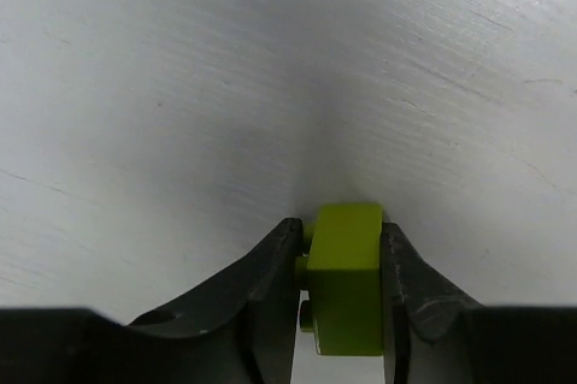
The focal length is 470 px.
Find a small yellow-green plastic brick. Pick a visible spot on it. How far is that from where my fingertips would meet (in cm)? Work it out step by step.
Where the fingertips would meet: pixel (341, 232), depth ~ 14.9 cm
Small yellow-green plastic brick: pixel (341, 270), depth ~ 12.1 cm
Forward = object depth - fingertip depth = 12.1 - 14.9 = -2.8 cm
Right of the fingertips ~ 0.1 cm
Down from the fingertips ~ 0.7 cm
Straight-line distance = sqrt(forward**2 + right**2 + down**2) = sqrt((-2.8)**2 + 0.1**2 + 0.7**2) = 2.9 cm
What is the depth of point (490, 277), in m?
0.161
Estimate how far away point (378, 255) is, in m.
0.125
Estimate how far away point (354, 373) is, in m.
0.182
